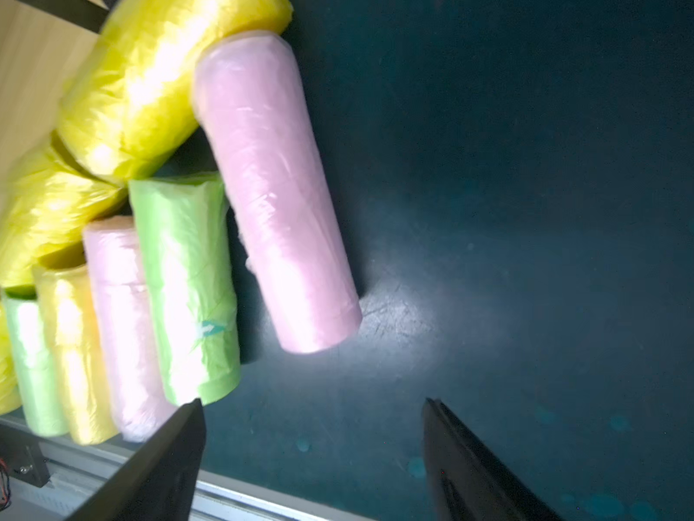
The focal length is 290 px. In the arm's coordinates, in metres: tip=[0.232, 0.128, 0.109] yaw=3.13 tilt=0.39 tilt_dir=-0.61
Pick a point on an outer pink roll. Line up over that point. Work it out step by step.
Outer pink roll: at (250, 105)
Spot straight below the gripper: (344, 331)
Gap right in the image: about -0.044 m
Gap up in the image: about 0.101 m
Image right, in the arm's axes = (cos(yaw), sin(yaw)) = (cos(3.13), sin(3.13)) = (-1.000, 0.012)
Image up, in the arm's axes = (-sin(yaw), cos(yaw)) = (-0.012, -1.000)
Move = gap right * image right + gap up * image up = -0.044 * (-1.000, 0.012) + 0.101 * (-0.012, -1.000) = (0.043, -0.102) m
Goal = tip + move = (0.232, 0.128) + (0.043, -0.102) = (0.275, 0.026) m
Length of the move = sqrt(0.043^2 + (-0.102)^2) = 0.111 m
Lined up already (within 0.02 m)? 0.111 >= 0.02, so no
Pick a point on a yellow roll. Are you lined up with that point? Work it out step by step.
Yellow roll: at (60, 198)
Spot straight below the gripper: (344, 331)
Gap right in the image: about -0.173 m
Gap up in the image: about 0.061 m
Image right, in the arm's axes = (cos(yaw), sin(yaw)) = (cos(3.13), sin(3.13)) = (-1.000, 0.012)
Image up, in the arm's axes = (-sin(yaw), cos(yaw)) = (-0.012, -1.000)
Move = gap right * image right + gap up * image up = -0.173 * (-1.000, 0.012) + 0.061 * (-0.012, -1.000) = (0.172, -0.063) m
Goal = tip + move = (0.232, 0.128) + (0.172, -0.063) = (0.404, 0.065) m
Length of the move = sqrt(0.172^2 + (-0.063)^2) = 0.183 m
Lined up (within 0.02 m)? 0.183 >= 0.02, so no
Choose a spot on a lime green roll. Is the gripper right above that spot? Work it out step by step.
Lime green roll: at (178, 207)
Spot straight below the gripper: (344, 331)
Gap right in the image: about -0.095 m
Gap up in the image: about 0.057 m
Image right, in the arm's axes = (cos(yaw), sin(yaw)) = (cos(3.13), sin(3.13)) = (-1.000, 0.012)
Image up, in the arm's axes = (-sin(yaw), cos(yaw)) = (-0.012, -1.000)
Move = gap right * image right + gap up * image up = -0.095 * (-1.000, 0.012) + 0.057 * (-0.012, -1.000) = (0.094, -0.058) m
Goal = tip + move = (0.232, 0.128) + (0.094, -0.058) = (0.326, 0.070) m
Length of the move = sqrt(0.094^2 + (-0.058)^2) = 0.110 m
Lined up (within 0.02 m)? 0.110 >= 0.02, so no
